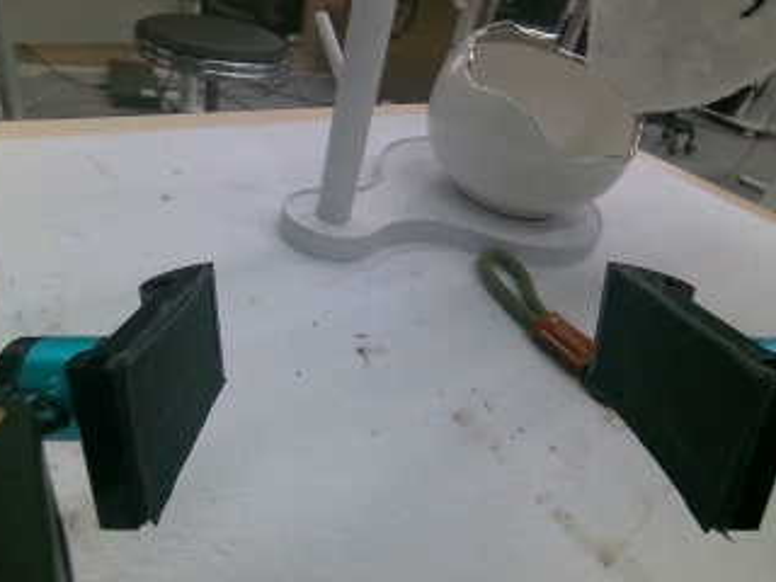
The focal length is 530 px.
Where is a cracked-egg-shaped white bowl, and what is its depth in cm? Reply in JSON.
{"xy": [534, 132], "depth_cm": 29.4}
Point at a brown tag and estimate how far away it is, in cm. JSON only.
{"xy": [556, 333], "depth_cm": 26.1}
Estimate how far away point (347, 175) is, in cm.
28.6
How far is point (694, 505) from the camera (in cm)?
7.7
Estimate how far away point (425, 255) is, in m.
0.317
